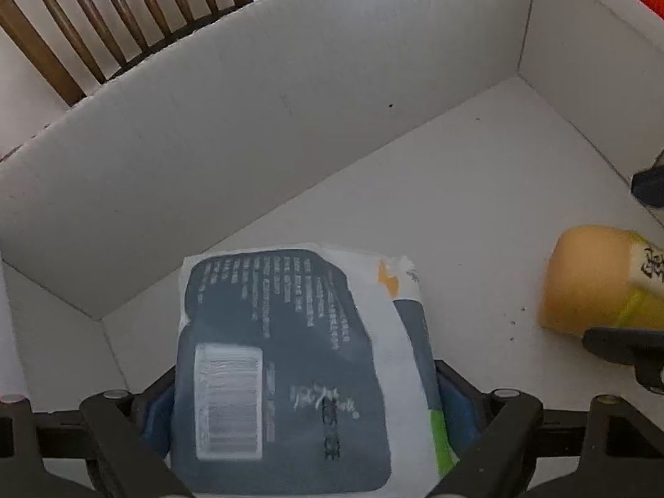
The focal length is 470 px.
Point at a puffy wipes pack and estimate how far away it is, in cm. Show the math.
Position in the image: (308, 389)
Opposite edges: (176, 365), (436, 380)
Size in the image = √((436 - 176)² + (380 - 365)²) = 260 px
True size ≈ 7.2 cm
Depth = focal length · true size / size in the image = 470 · 7.2 / 260 = 13.0 cm
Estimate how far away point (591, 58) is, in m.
0.183
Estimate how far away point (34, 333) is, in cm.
14.9
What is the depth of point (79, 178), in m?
0.153
